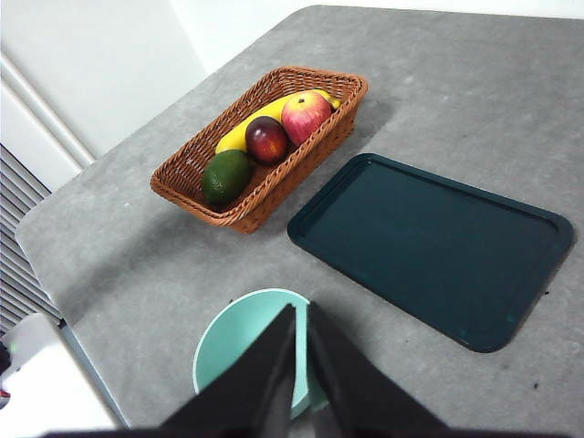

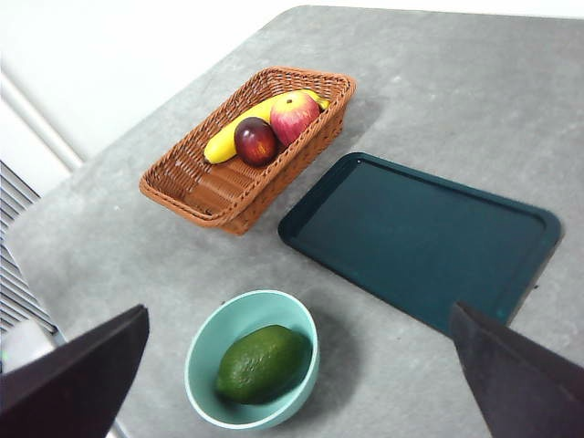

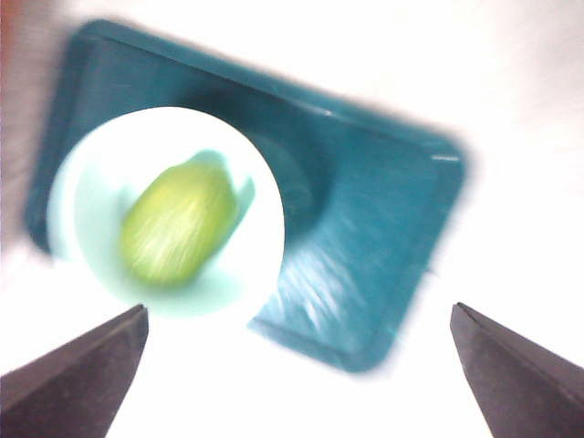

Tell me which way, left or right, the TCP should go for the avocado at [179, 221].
left
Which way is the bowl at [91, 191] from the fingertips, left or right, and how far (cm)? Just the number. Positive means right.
-11
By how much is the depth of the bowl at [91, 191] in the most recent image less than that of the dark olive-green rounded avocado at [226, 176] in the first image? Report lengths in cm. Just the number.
31
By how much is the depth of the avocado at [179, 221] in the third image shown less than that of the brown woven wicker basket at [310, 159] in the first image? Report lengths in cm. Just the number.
33
